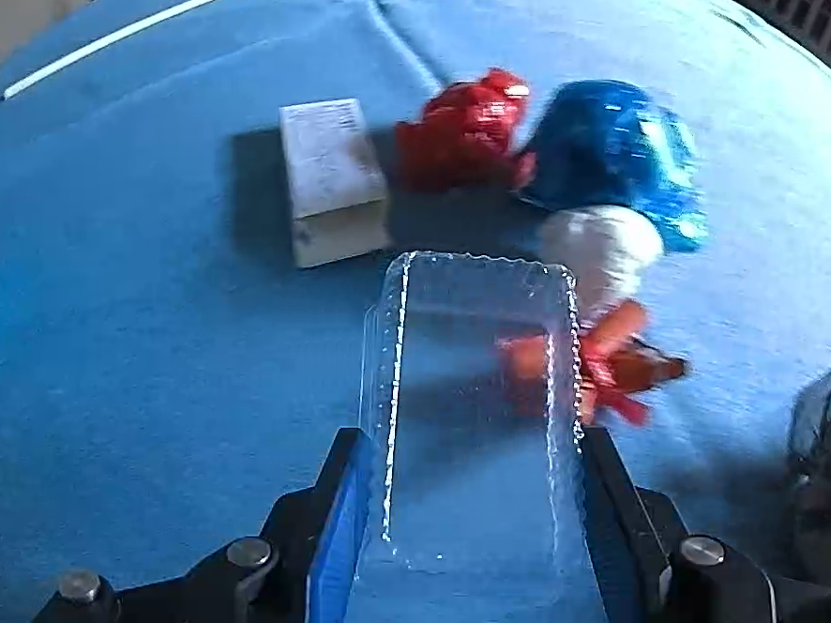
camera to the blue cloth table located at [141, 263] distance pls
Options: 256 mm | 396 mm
256 mm

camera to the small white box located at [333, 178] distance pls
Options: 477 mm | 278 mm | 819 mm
278 mm

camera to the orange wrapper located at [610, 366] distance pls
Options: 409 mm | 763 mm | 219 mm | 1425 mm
219 mm

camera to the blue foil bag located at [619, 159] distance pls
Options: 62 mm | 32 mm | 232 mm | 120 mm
232 mm

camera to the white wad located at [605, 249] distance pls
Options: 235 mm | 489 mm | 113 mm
235 mm

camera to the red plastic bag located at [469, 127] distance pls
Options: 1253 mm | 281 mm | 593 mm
281 mm

